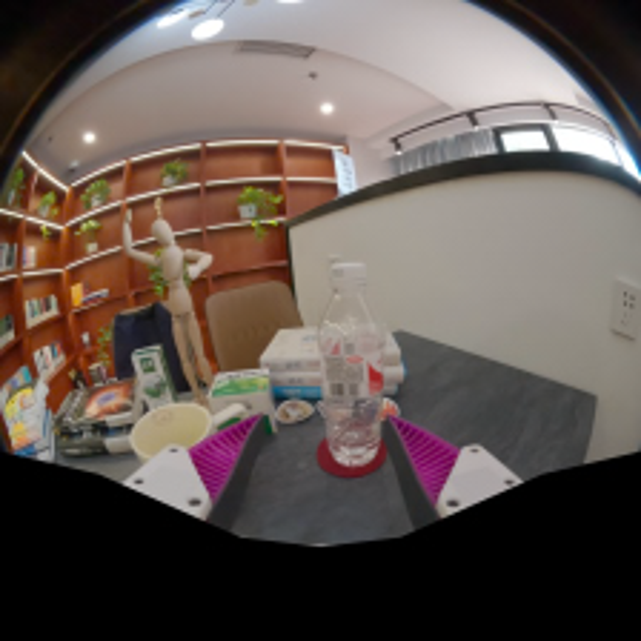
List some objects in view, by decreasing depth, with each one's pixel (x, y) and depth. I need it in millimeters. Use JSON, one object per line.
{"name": "green potted plant", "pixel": [256, 204], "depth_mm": 2060}
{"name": "green potted plant", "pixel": [173, 173], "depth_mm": 1667}
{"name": "brown chair", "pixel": [241, 321], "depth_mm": 973}
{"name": "book stack", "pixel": [293, 361], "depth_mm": 395}
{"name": "green white box", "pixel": [155, 382], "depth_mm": 329}
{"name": "green white box", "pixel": [250, 387], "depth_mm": 315}
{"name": "wooden mannequin figure", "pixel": [173, 261], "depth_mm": 311}
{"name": "red round coaster", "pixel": [344, 470], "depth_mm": 249}
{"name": "clear plastic bottle", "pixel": [350, 341], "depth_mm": 204}

